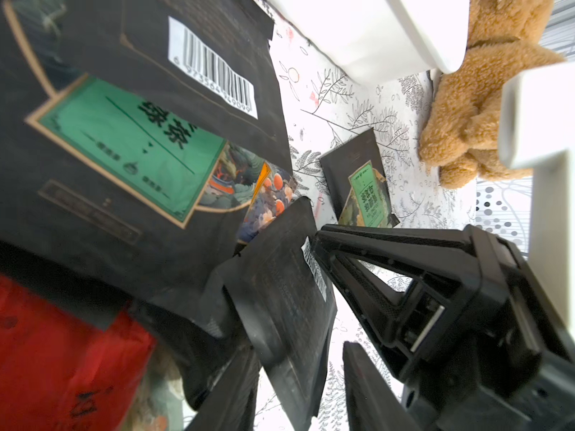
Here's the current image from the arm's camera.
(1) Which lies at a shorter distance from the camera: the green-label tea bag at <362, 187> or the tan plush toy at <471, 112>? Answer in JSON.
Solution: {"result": "green-label tea bag"}
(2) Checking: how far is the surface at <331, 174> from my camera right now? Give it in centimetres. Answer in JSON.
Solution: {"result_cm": 16.9}
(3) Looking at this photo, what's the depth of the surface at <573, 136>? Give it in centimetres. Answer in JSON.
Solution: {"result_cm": 7.3}
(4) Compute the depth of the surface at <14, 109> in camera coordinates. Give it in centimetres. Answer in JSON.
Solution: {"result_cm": 5.4}
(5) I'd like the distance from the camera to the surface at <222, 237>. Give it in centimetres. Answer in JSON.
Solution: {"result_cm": 8.9}
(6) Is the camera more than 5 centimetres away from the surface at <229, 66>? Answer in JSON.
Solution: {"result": true}
